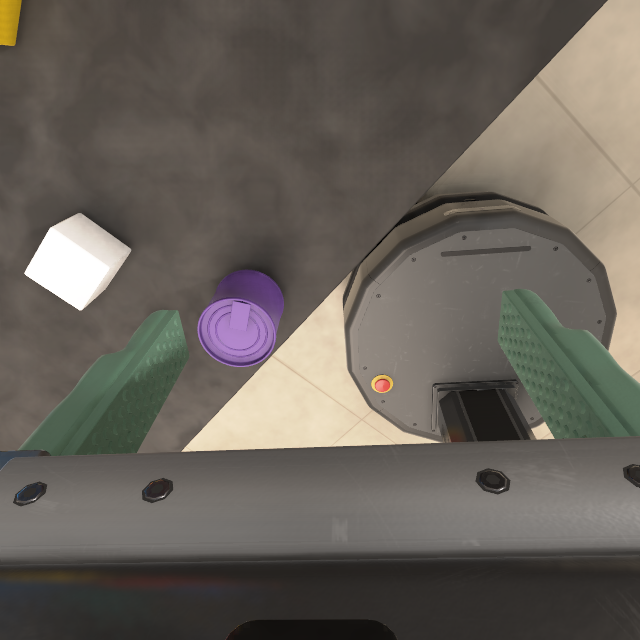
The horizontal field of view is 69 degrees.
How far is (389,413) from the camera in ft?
3.462

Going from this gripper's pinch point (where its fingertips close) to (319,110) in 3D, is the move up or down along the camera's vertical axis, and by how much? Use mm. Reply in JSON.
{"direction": "up", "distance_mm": 156}

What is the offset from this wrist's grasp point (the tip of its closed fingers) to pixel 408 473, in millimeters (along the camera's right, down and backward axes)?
(7, 21, 94)

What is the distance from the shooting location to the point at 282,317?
1.381 ft

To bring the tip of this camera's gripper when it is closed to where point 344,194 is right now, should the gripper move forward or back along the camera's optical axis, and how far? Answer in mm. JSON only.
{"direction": "forward", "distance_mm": 204}

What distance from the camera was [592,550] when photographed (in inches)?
2.28

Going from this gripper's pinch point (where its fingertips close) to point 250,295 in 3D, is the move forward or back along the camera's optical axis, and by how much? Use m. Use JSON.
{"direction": "forward", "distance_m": 0.195}

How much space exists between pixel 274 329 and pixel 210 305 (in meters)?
0.052

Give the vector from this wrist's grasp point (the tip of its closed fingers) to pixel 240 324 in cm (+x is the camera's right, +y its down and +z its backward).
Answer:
(-6.8, 0.2, -19.6)

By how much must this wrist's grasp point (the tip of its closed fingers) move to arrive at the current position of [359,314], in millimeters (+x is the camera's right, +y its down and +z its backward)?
(74, -13, -778)

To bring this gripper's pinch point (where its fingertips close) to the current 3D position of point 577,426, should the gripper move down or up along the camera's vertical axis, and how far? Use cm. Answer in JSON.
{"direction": "down", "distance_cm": 2.2}

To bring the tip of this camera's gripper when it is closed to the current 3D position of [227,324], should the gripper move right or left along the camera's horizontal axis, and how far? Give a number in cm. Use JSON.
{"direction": "left", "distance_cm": 7.9}

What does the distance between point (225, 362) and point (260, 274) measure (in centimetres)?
8.1

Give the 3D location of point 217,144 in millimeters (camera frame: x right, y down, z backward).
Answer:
(-78, -134, -354)

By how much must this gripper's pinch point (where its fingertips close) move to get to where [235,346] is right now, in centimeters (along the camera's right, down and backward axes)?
(-7.4, 1.9, -20.8)

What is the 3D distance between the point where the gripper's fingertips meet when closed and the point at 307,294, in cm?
24.7

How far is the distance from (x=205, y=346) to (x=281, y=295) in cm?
8.1

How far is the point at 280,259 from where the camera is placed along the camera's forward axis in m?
0.395

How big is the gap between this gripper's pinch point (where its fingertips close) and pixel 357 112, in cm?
23.5

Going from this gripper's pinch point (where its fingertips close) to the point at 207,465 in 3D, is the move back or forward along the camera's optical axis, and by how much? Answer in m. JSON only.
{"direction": "back", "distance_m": 0.088}
